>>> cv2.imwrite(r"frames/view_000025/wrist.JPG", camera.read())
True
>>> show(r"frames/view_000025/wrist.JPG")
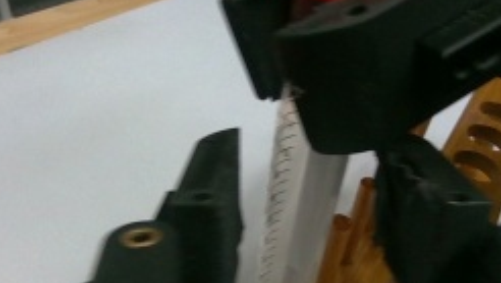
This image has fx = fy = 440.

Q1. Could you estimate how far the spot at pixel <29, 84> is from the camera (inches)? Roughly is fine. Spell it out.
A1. fifteen inches

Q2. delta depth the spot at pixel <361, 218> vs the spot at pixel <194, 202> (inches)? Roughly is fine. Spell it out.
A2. six inches

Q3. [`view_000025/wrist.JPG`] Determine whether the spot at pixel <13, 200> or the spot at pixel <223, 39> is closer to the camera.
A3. the spot at pixel <13, 200>

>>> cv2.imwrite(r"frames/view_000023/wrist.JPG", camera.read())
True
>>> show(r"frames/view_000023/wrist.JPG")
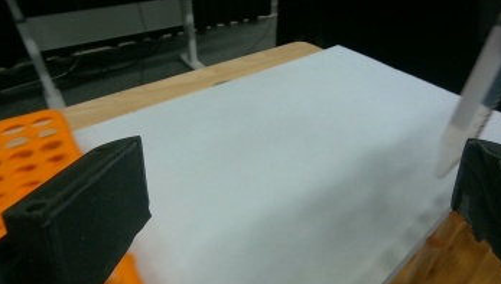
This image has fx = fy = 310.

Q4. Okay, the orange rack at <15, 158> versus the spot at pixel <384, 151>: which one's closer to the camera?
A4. the orange rack at <15, 158>

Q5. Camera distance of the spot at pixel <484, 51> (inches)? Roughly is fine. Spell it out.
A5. five inches

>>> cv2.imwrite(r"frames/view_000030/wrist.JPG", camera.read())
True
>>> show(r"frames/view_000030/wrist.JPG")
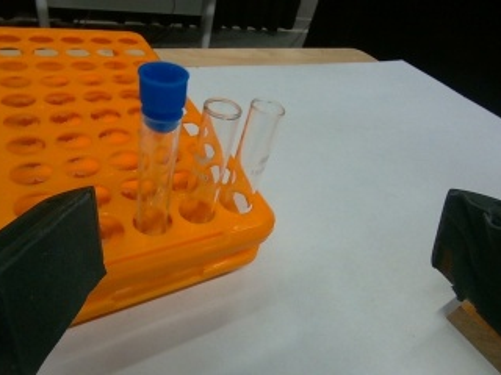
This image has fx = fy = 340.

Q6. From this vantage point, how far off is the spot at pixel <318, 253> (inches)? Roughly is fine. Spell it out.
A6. nine inches

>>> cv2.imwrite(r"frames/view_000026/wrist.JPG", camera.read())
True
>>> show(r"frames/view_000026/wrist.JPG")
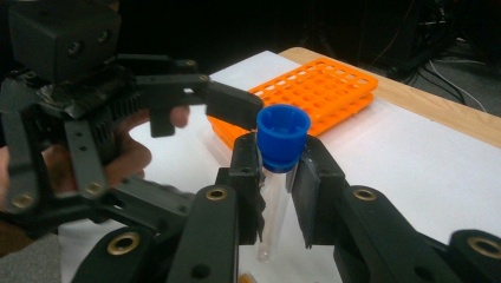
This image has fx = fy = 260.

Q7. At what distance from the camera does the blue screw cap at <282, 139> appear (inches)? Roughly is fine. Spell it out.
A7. three inches

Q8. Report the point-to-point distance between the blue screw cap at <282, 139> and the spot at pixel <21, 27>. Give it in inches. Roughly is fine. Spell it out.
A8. four inches

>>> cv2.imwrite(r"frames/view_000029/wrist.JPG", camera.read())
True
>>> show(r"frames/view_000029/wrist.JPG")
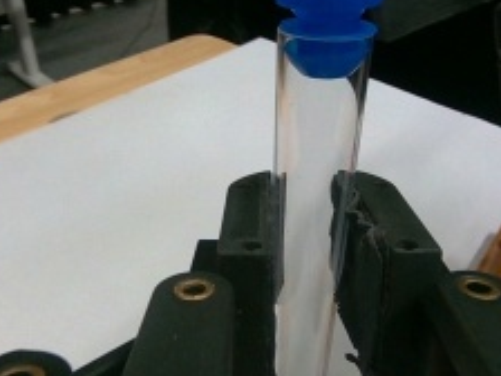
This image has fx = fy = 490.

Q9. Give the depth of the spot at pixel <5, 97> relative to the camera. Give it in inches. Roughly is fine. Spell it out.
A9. sixty-six inches

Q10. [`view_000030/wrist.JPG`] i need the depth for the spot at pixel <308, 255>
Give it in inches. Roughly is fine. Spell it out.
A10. nine inches

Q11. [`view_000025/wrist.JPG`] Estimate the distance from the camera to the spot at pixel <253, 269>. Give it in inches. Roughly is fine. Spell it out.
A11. ten inches

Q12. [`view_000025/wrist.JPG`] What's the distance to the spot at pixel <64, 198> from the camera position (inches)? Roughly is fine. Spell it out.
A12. eleven inches

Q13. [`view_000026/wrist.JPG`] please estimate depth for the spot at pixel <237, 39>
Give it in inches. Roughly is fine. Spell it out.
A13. forty-seven inches

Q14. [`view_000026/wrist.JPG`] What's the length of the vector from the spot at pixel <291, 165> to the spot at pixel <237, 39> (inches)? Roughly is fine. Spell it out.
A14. forty-eight inches

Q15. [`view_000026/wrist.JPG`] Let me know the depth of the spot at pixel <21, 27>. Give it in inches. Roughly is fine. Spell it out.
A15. four inches

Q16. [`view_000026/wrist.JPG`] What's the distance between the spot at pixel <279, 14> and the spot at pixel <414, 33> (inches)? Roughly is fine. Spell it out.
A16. twenty-eight inches

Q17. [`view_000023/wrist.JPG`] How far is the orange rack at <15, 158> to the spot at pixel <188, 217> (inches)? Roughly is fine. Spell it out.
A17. six inches

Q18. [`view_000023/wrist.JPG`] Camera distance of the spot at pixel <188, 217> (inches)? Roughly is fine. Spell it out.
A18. eleven inches

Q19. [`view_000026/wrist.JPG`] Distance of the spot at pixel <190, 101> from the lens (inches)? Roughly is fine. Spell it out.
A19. seven inches

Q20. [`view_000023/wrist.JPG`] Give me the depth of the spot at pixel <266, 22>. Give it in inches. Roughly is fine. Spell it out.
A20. one hundred one inches

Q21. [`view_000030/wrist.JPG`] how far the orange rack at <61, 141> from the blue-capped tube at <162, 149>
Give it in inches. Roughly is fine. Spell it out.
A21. four inches

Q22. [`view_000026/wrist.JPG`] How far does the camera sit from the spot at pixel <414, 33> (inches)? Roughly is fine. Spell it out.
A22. fifty-three inches

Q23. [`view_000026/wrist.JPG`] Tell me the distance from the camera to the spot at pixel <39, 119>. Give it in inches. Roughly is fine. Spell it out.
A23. five inches

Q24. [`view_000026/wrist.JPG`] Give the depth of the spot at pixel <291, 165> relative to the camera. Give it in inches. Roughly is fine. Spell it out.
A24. three inches

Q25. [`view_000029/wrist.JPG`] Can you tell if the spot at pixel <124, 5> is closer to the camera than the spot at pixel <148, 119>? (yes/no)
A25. no

